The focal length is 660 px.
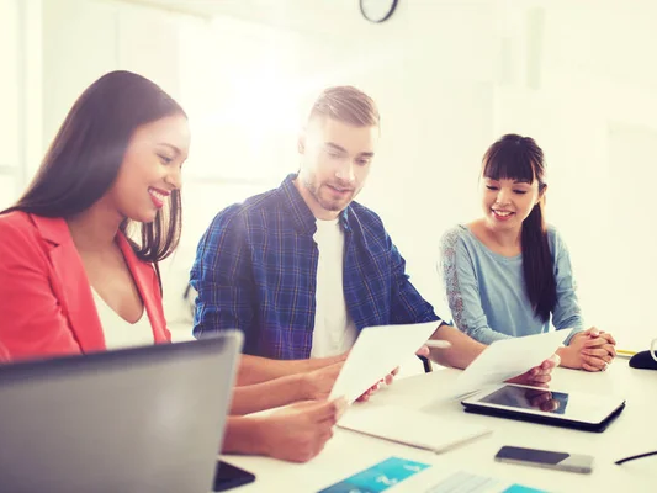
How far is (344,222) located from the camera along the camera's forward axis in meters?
1.92

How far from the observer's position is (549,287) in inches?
85.3

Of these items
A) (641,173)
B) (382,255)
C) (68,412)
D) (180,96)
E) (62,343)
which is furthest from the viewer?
(641,173)

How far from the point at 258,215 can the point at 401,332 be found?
0.76 m

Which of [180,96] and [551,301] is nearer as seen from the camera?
[551,301]

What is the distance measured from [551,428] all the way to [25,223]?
1.06m

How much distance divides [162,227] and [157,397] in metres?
1.06

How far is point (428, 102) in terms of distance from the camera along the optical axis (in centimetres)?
351

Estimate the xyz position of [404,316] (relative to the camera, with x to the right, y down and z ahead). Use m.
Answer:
(0.23, 0.21, 1.99)

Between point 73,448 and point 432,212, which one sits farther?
point 432,212

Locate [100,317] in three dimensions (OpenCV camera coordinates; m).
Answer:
(-0.48, 0.15, 1.38)

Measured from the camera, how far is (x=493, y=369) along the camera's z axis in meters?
1.38

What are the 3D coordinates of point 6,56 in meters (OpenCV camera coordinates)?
(-1.33, -0.79, 2.73)

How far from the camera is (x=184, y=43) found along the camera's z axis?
10.7 feet

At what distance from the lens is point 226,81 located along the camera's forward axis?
135 inches

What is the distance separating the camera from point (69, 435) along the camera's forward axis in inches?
20.8

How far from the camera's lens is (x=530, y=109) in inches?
131

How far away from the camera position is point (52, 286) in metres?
1.28

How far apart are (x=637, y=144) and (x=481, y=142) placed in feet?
3.72

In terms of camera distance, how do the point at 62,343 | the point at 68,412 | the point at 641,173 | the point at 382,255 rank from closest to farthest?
the point at 68,412, the point at 62,343, the point at 382,255, the point at 641,173

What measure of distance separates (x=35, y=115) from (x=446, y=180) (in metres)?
2.00

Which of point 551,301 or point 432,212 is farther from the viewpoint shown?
point 432,212

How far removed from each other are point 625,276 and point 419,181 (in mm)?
1393
